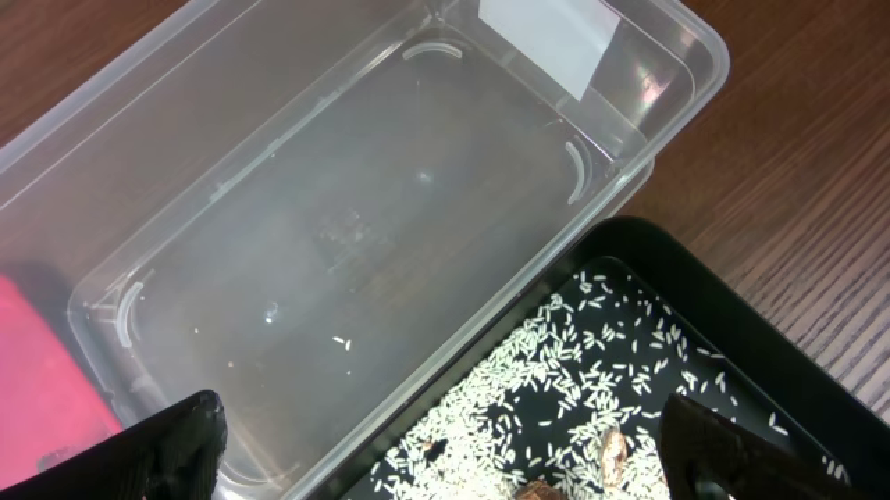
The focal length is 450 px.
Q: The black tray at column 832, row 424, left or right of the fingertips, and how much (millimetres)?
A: 180mm right
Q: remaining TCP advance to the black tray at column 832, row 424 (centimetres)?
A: 8.3cm
